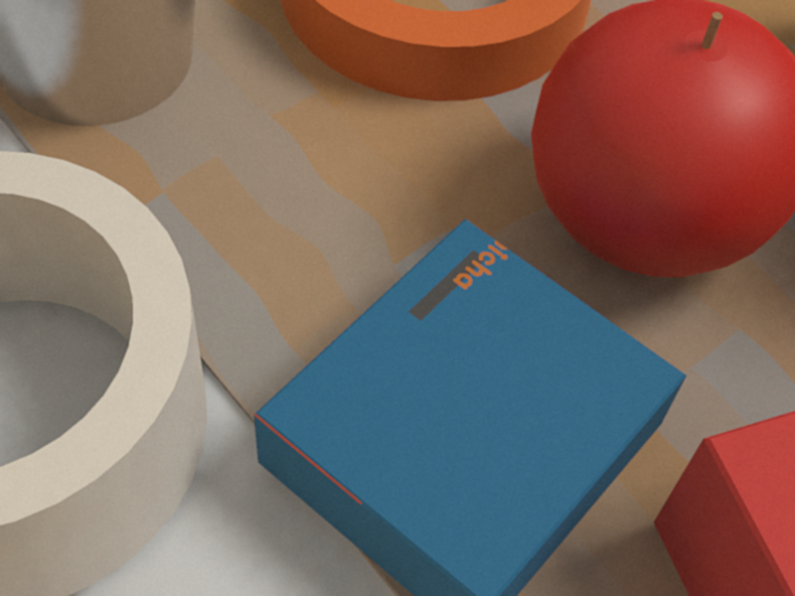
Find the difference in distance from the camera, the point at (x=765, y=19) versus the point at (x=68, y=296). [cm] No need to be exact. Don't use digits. eight centimetres
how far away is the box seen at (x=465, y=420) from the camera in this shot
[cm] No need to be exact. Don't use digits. twenty-nine centimetres
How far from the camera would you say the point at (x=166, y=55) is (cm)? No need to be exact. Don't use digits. thirty-six centimetres
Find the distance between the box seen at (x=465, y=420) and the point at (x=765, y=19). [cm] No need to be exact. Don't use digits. twenty-one centimetres
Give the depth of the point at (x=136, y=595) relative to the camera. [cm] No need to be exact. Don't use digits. twenty-nine centimetres
